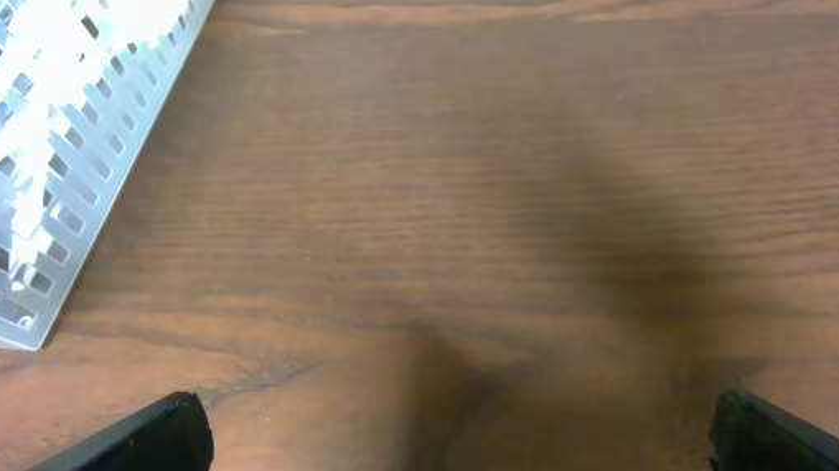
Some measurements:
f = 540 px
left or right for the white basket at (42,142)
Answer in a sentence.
Measured against the claw, the white basket at (42,142) lies left.
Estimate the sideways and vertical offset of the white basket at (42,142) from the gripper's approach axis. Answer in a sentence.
To line the gripper up with the white basket at (42,142) in its own frame, it should move 151 mm left and 23 mm up.
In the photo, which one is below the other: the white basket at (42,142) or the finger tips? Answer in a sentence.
The finger tips appear below the white basket at (42,142) in the photo.
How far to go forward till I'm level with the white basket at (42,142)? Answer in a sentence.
To be level with the white basket at (42,142), the gripper must still advance 119 mm.
